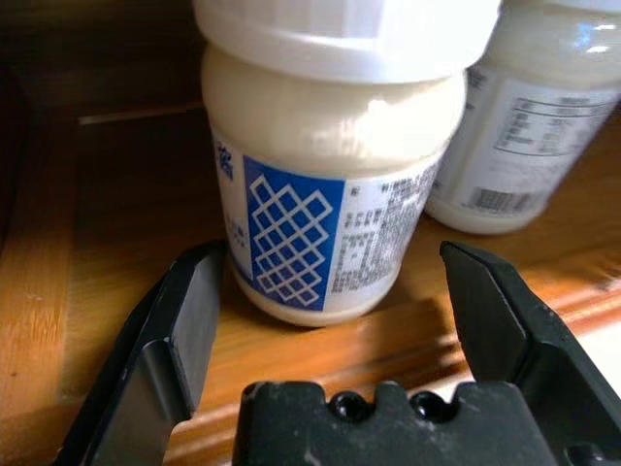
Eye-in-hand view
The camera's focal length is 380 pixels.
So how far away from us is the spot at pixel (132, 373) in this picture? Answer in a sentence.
In this image, the depth of the spot at pixel (132, 373) is roughly 6.3 cm.
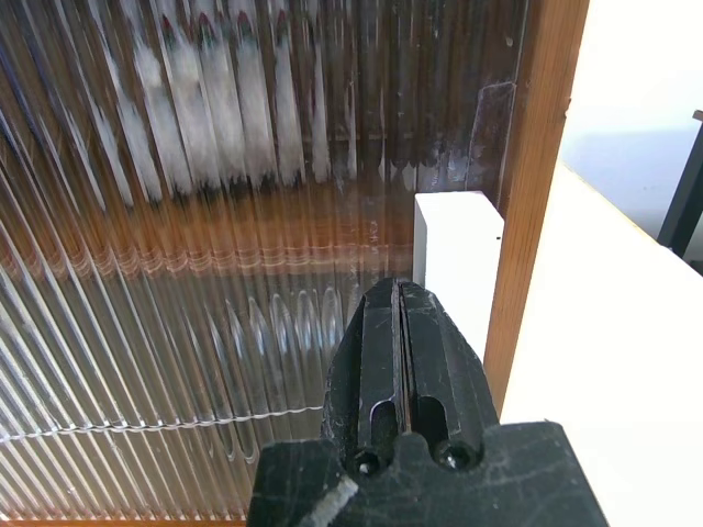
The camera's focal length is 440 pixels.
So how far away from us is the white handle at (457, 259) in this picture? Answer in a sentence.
In this image, the depth of the white handle at (457, 259) is roughly 10.5 cm.
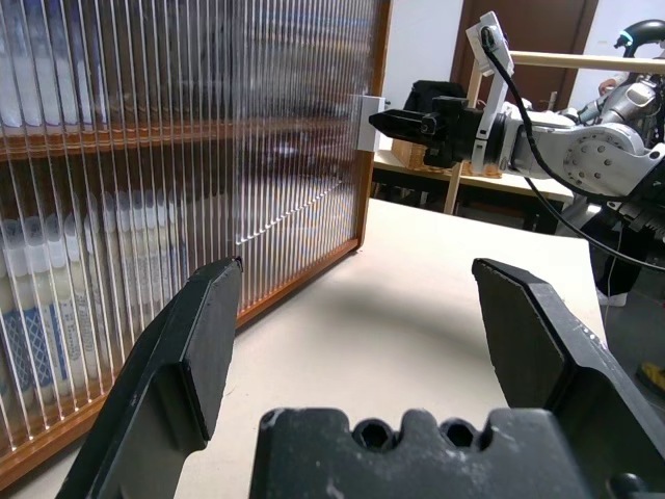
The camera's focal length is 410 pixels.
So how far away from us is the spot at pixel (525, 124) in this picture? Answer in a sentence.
In this image, the depth of the spot at pixel (525, 124) is roughly 35.3 cm.
